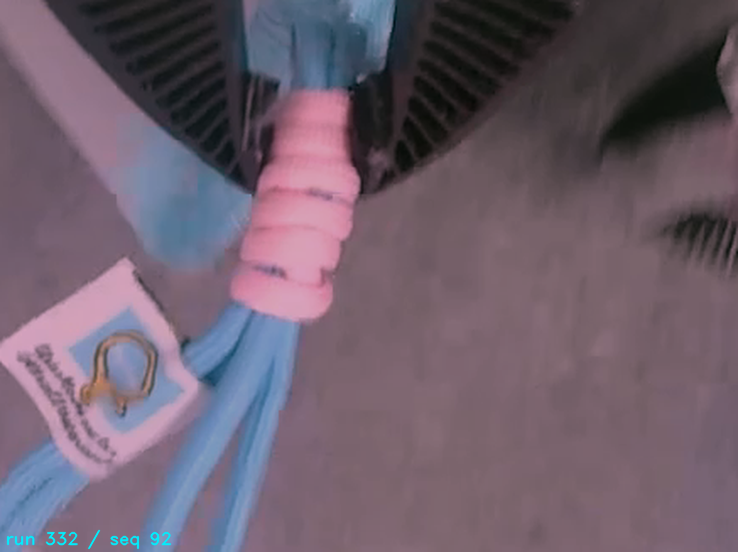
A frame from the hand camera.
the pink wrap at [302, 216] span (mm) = 38
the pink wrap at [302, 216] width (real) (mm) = 17
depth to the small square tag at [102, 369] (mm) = 124
